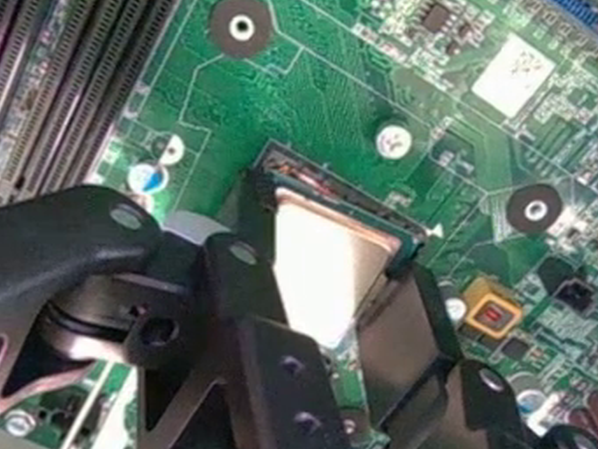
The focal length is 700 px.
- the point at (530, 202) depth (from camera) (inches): 6.1
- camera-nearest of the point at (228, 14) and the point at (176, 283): point at (176, 283)
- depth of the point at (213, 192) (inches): 6.0
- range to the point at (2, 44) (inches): 5.2
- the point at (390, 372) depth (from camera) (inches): 5.5
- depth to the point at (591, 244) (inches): 6.3
